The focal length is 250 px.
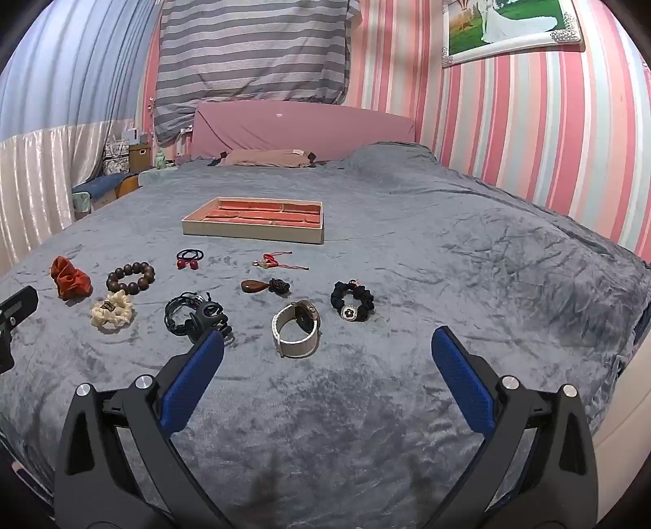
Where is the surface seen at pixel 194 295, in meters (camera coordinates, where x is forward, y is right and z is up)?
(0.323, -0.187, -0.052)

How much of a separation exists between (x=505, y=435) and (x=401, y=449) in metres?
0.174

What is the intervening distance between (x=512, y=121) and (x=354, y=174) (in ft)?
3.487

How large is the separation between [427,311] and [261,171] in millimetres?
1326

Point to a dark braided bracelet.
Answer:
[179, 311]

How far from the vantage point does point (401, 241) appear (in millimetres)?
577

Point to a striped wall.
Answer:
(549, 122)

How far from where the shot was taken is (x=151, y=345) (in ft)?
0.747

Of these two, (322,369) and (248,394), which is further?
(322,369)

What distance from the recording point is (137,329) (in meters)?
0.244

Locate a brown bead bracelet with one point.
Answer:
(130,277)

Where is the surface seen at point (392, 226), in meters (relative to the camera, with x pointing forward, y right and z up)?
(0.678, 0.184, 0.091)

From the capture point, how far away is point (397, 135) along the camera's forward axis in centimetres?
199.6

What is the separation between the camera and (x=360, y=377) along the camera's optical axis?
24.4cm

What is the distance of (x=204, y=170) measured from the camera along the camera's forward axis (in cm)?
137.8

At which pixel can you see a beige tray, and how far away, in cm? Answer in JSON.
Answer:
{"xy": [253, 233], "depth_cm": 52.4}

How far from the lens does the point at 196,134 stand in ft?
5.878

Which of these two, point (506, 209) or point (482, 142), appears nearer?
point (506, 209)

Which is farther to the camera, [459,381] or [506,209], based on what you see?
[506,209]

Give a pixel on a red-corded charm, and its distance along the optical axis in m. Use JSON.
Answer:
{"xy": [277, 261], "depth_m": 0.451}

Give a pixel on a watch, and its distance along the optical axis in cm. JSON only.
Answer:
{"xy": [296, 328], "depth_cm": 30.8}

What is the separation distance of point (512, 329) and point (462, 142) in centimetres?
156.9

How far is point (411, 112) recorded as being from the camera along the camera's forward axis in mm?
2008
